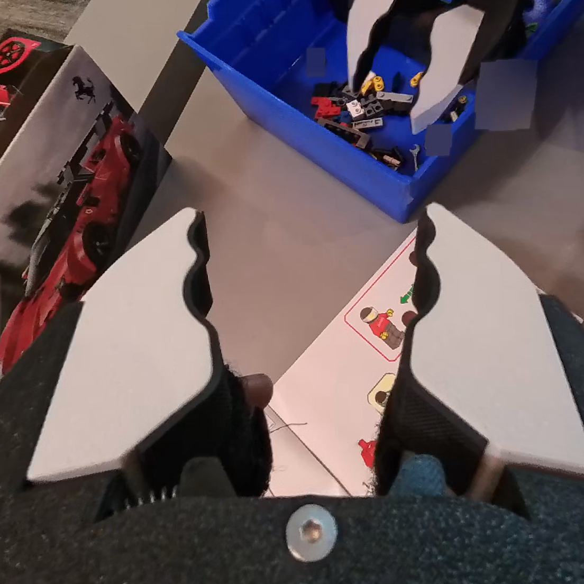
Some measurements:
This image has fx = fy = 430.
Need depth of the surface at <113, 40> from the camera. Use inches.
17.7
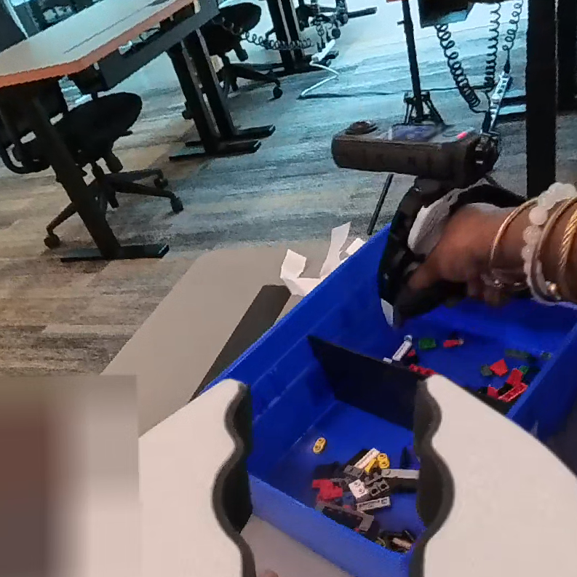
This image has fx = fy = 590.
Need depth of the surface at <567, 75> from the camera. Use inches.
103.0
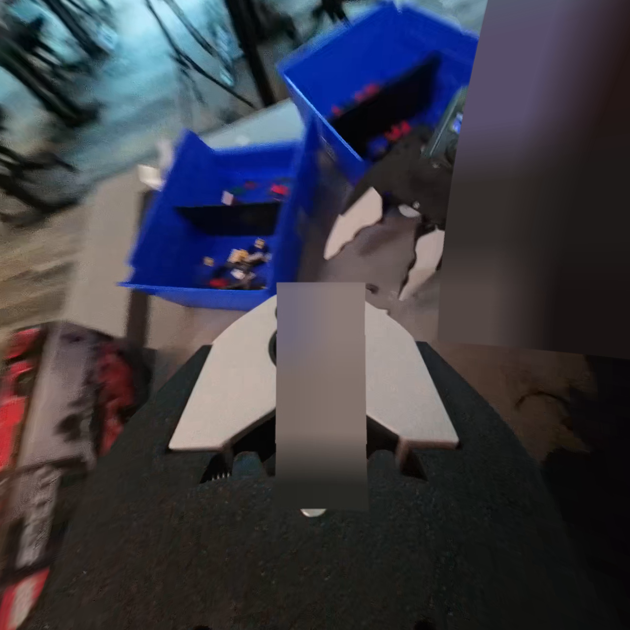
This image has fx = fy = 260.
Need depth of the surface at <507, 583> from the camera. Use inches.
1.6
